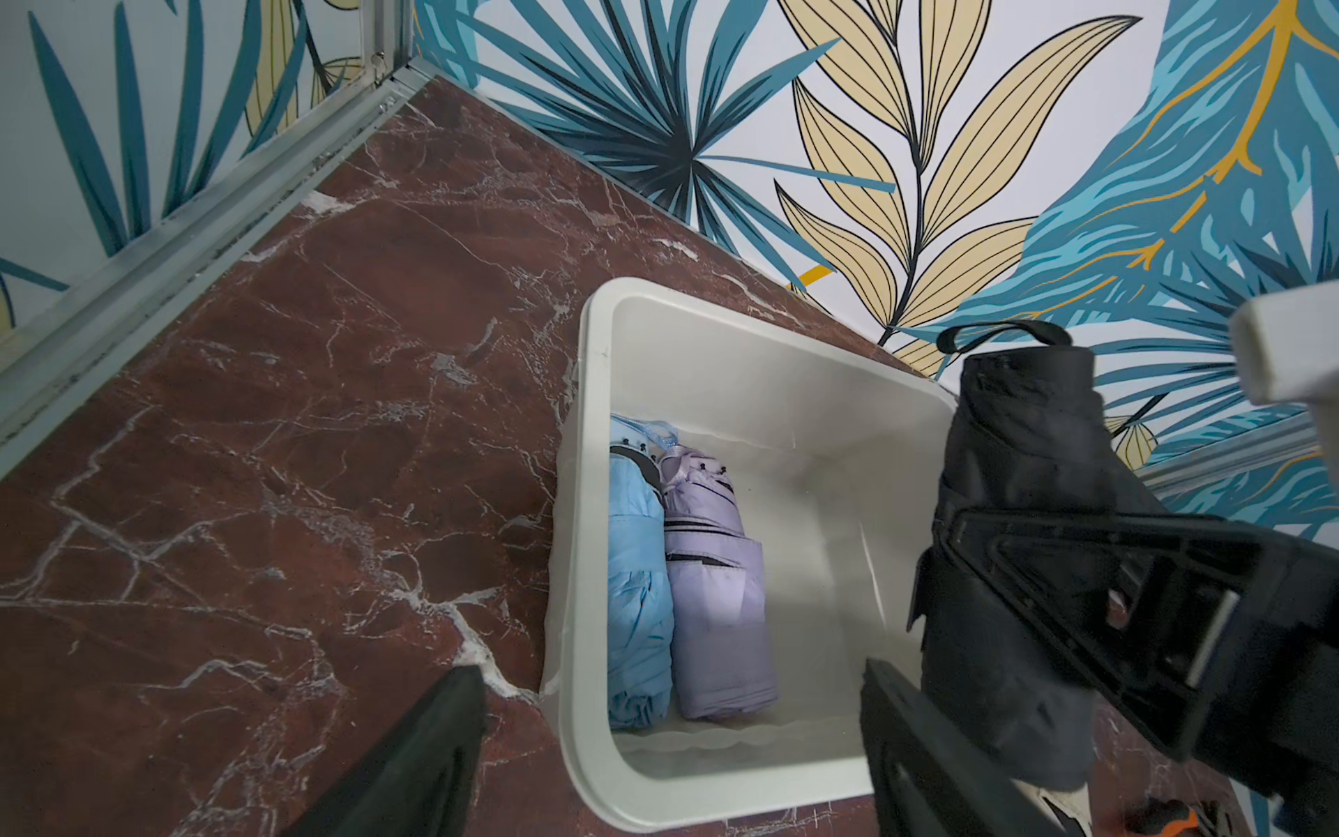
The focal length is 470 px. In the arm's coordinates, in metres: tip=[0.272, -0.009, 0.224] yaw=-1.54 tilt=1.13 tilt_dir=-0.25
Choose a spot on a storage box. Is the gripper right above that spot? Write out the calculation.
Storage box: at (825, 428)
Spot straight below the gripper: (557, 704)
Gap right in the image ≈ 0.207 m
Gap up in the image ≈ 0.181 m
Image right, in the arm's axes = (cos(yaw), sin(yaw)) = (cos(-1.54), sin(-1.54)) = (0.031, -1.000)
Image up, in the arm's axes = (-sin(yaw), cos(yaw)) = (1.000, 0.031)
Move = gap right · image right + gap up · image up = 0.207 · (0.031, -1.000) + 0.181 · (1.000, 0.031) = (0.187, -0.201) m
Target = tip + move = (0.272, -0.009) + (0.187, -0.201) = (0.459, -0.210) m
Distance to move = √(0.187² + (-0.201)²) = 0.275 m
Lined up (within 0.02 m)? 0.275 ≥ 0.02, so no
